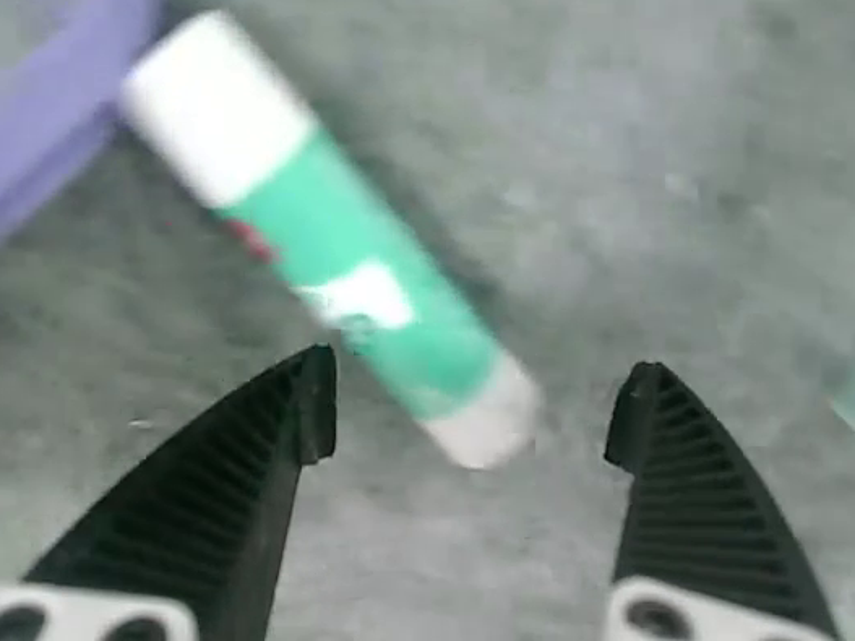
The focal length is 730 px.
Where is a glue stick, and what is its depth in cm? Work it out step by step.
Position in the image: (331, 244)
Edges: (290, 288), (387, 205)
Apparent size = sqrt((387 - 290)^2 + (288 - 205)^2) = 128 px
True size: about 2.0 cm
Distance from the camera = focal length * true size / apparent size = 730 * 2.0 / 128 = 11.4 cm
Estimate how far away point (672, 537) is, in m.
0.088
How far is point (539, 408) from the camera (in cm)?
14.3
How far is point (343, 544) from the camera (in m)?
0.153
